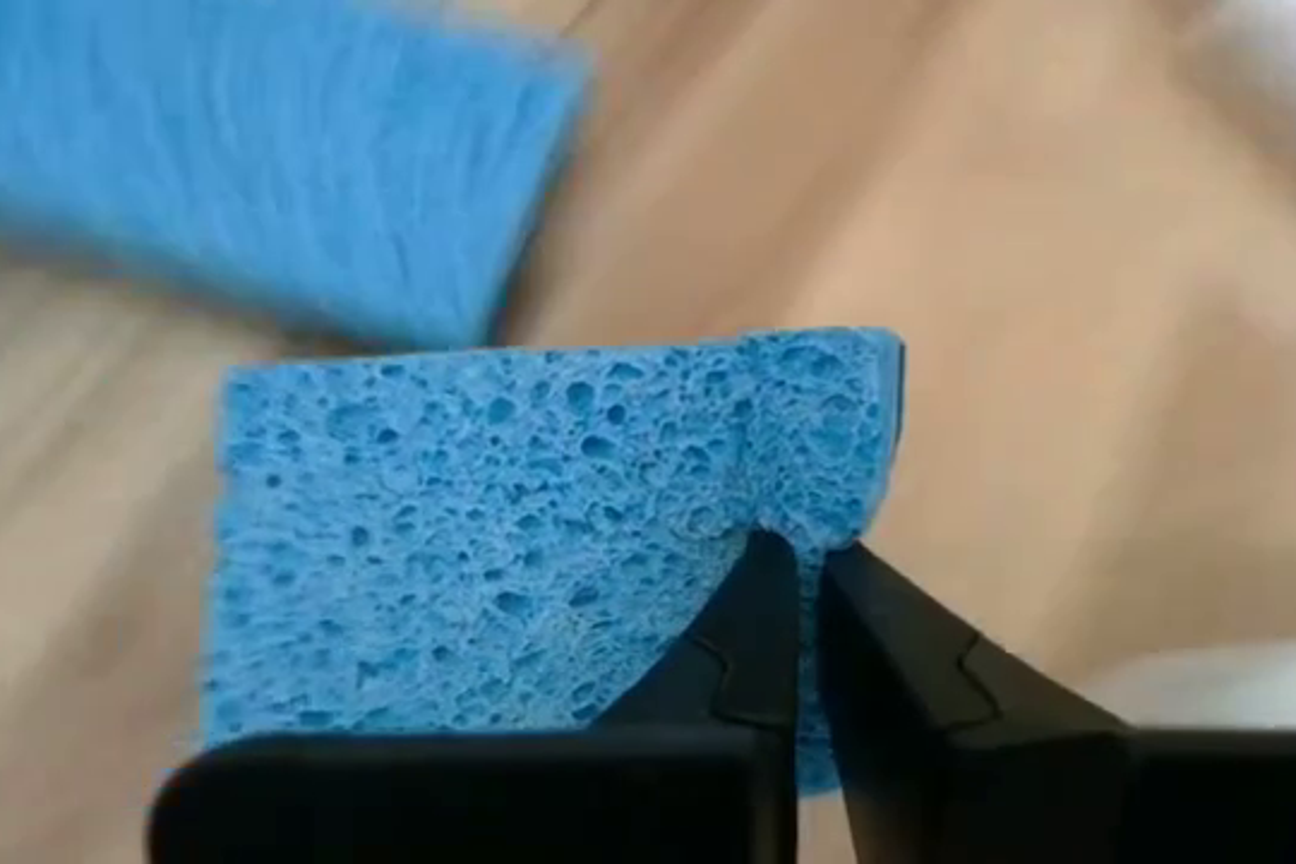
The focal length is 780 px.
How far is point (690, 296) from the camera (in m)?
0.167
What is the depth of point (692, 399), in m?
0.111
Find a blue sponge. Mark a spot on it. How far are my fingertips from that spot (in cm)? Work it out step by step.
Where the fingertips would meet: at (813, 575), depth ≈ 11.0 cm
Blue sponge: at (548, 541), depth ≈ 11.0 cm
Ahead = object depth - fingertip depth = 11.0 - 11.0 = 0.0 cm
Right of the fingertips ≈ -3.8 cm
Down from the fingertips ≈ -0.5 cm
Distance = √(ahead² + right² + down²) = √(0.0² + (-3.8)² + (-0.5)²) = 3.8 cm
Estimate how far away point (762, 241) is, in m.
0.176
